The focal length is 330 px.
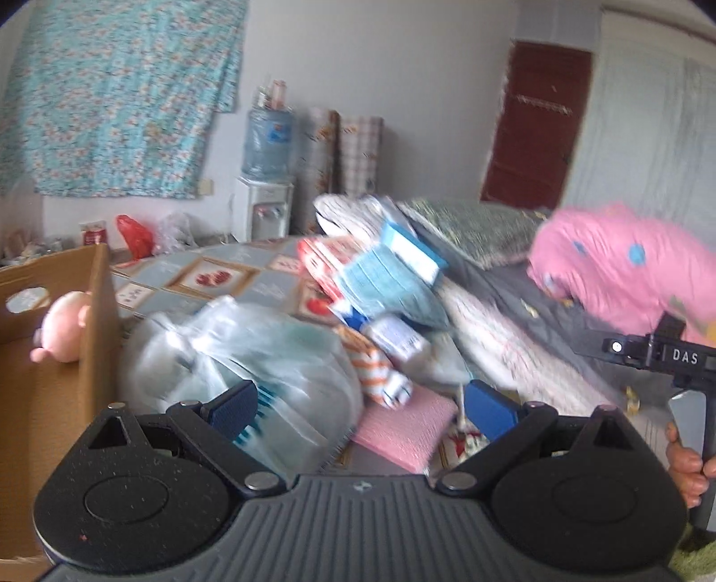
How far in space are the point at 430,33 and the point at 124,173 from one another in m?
2.144

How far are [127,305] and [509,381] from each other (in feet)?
1.814

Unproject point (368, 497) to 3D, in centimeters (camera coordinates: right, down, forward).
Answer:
(0.1, 3.6, 5.6)

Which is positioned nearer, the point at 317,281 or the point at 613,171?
the point at 317,281

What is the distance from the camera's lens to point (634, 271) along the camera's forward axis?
0.598 m

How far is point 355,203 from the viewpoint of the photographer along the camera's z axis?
2.423 ft

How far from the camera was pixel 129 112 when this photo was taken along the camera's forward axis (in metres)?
1.132

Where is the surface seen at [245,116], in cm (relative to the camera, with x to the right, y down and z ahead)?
(-62.6, -102.0, 151.1)

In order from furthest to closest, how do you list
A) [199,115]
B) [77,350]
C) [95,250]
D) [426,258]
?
[199,115], [426,258], [95,250], [77,350]

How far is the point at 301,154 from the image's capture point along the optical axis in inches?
67.48

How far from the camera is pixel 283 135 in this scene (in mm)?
1494

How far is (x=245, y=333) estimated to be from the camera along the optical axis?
0.258 metres

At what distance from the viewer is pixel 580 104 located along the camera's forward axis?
185.7 cm

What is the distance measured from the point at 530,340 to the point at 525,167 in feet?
8.641

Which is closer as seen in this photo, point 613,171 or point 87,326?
point 87,326

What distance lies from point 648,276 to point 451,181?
221.6cm

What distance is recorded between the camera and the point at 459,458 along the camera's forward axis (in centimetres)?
30.8

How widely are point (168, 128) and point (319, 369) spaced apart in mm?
1692

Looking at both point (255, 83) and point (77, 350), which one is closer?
point (77, 350)

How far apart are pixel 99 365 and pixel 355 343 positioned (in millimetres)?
253

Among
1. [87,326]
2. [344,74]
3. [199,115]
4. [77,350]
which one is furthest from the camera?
[344,74]

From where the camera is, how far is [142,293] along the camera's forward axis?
1.467ft

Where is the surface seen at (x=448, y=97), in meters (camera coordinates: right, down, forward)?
(0.659, -1.585, 2.118)
